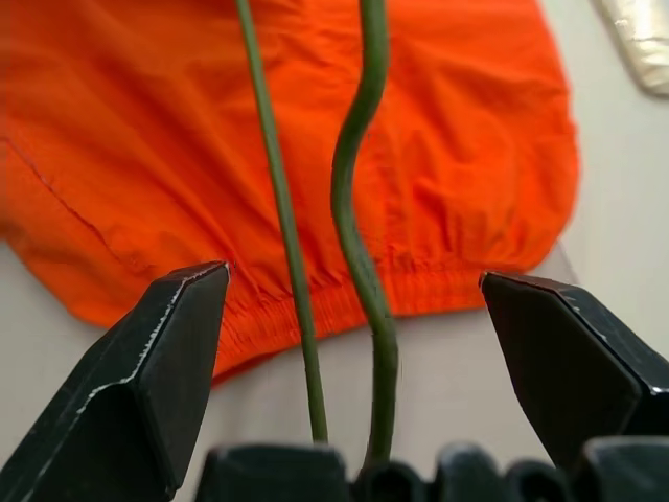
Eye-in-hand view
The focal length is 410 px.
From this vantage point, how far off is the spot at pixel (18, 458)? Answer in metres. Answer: around 0.050m
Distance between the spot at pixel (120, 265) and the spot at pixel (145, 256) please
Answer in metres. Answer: around 0.009m
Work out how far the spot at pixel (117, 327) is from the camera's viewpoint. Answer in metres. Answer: around 0.064m
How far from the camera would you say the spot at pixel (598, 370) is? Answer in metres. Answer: around 0.062m
